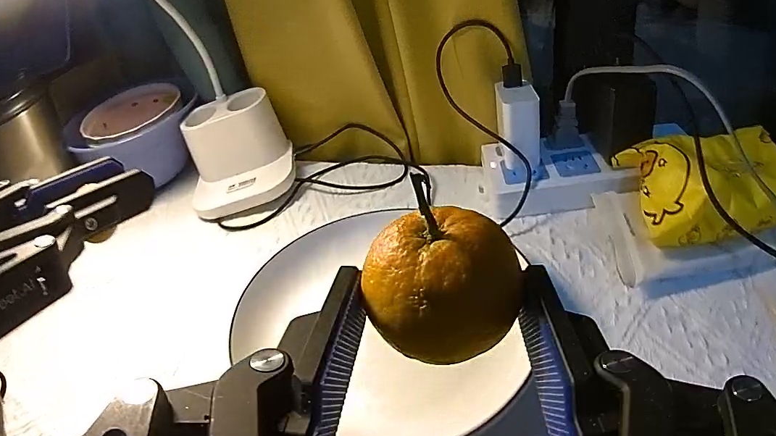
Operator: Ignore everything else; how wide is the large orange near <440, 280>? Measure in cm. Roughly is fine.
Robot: 4cm
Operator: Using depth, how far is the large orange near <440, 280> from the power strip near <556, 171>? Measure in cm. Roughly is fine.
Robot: 25cm
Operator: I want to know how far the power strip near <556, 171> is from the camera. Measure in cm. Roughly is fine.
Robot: 33cm
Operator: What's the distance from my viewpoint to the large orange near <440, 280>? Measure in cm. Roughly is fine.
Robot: 10cm
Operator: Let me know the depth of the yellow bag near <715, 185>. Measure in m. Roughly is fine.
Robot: 0.23m
